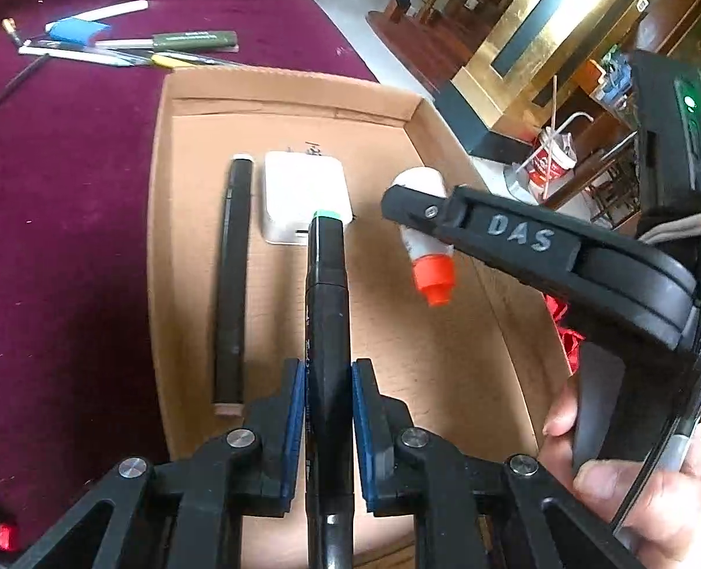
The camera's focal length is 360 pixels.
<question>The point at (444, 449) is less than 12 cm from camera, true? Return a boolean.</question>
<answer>True</answer>
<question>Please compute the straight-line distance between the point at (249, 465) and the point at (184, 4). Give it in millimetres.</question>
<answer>474 mm</answer>
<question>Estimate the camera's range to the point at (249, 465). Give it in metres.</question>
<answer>0.071 m</answer>
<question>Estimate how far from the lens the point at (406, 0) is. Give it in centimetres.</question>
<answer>229.8 cm</answer>
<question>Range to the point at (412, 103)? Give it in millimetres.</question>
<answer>273 mm</answer>
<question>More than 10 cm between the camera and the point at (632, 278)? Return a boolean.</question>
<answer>False</answer>
